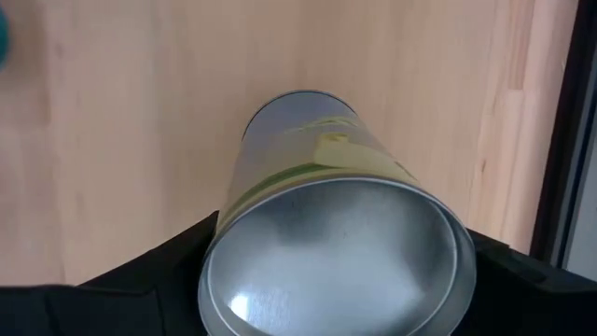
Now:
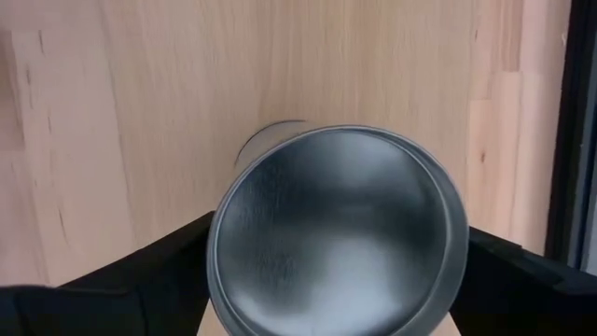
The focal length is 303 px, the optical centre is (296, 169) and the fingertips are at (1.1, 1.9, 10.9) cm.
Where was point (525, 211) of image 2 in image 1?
[517, 213]
